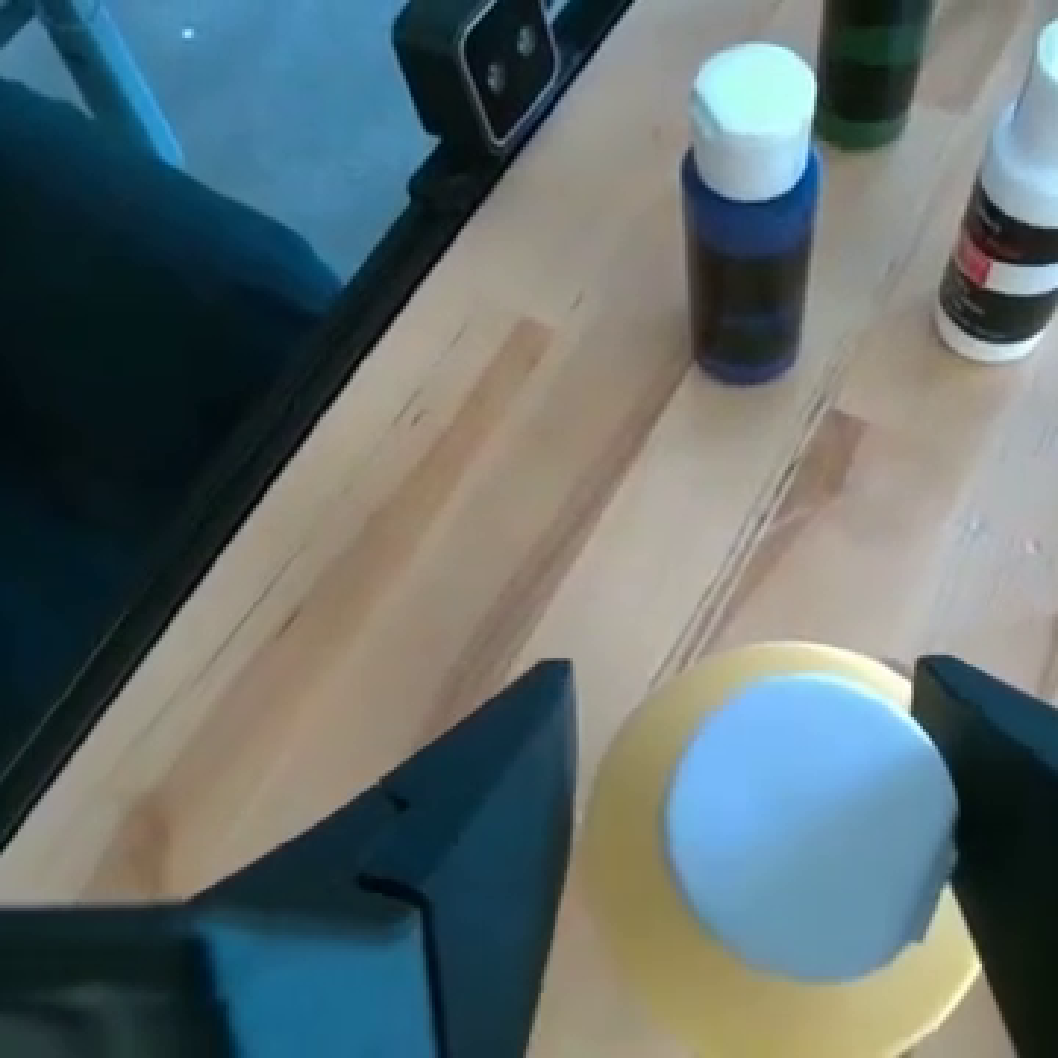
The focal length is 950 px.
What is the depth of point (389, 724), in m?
0.255
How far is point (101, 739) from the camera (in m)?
0.258
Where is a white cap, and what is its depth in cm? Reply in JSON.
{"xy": [753, 86], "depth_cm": 20.5}
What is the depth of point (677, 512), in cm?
27.5
